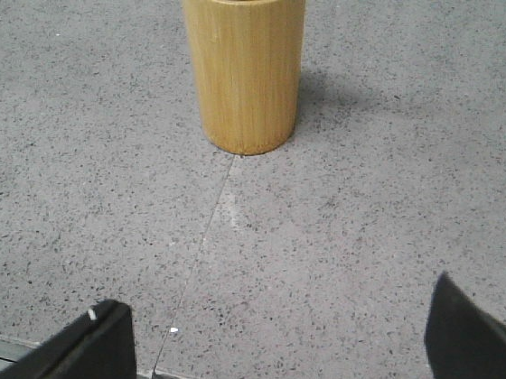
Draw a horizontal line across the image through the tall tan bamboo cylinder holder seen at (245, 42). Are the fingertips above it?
no
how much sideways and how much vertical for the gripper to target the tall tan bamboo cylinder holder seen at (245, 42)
left 0.8 inches, then up 2.7 inches
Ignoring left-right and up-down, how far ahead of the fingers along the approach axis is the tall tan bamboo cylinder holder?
approximately 7.7 inches
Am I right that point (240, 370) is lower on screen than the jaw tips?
yes
